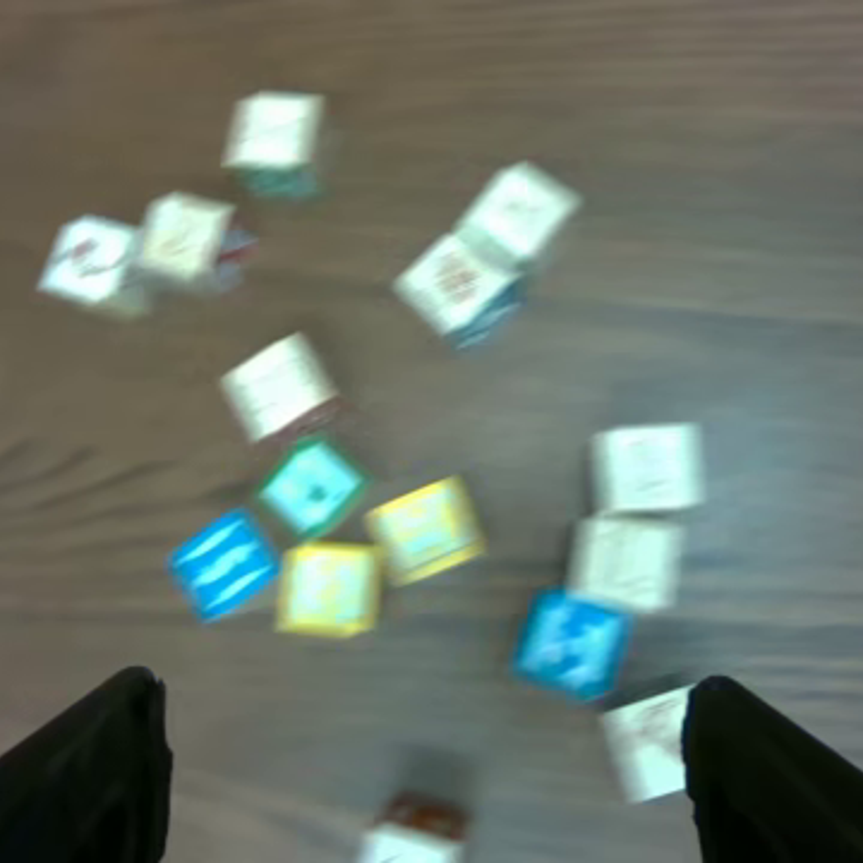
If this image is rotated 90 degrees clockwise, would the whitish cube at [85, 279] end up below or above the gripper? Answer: above
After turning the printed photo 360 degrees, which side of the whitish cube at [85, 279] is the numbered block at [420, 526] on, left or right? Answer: right
